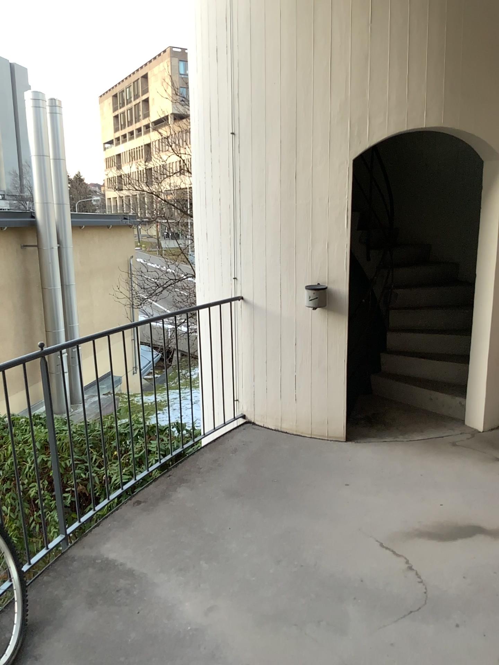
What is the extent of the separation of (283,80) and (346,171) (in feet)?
2.49

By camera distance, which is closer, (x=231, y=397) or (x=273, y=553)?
(x=273, y=553)

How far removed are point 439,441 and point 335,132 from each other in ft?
7.55

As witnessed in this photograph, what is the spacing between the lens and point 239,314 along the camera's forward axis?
4332 millimetres

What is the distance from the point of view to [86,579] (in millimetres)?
2490

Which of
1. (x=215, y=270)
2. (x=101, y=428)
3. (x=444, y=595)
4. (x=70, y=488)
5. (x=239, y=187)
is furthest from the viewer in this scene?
(x=215, y=270)

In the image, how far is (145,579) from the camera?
8.16 feet

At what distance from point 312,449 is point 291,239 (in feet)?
4.92

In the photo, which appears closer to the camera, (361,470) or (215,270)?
(361,470)

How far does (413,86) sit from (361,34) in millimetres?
470

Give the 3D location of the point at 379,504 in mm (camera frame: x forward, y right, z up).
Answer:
(3145, 748, -1021)

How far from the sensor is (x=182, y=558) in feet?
8.65

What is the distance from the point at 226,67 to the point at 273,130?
26.8 inches

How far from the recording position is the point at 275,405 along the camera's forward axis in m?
4.22

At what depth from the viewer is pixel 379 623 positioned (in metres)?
2.22

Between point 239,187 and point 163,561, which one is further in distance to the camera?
point 239,187

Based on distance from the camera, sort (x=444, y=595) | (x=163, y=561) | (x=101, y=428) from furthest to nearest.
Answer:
(x=101, y=428), (x=163, y=561), (x=444, y=595)

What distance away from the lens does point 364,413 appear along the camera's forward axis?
463 centimetres

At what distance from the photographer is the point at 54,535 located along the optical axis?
2.73 m

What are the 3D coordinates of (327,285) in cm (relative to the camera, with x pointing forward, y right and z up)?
(387, 55, 28)

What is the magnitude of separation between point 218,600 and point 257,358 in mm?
2119

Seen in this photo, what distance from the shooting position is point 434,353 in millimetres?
4871

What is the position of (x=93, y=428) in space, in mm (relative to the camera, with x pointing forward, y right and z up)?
(3002, -844, -564)
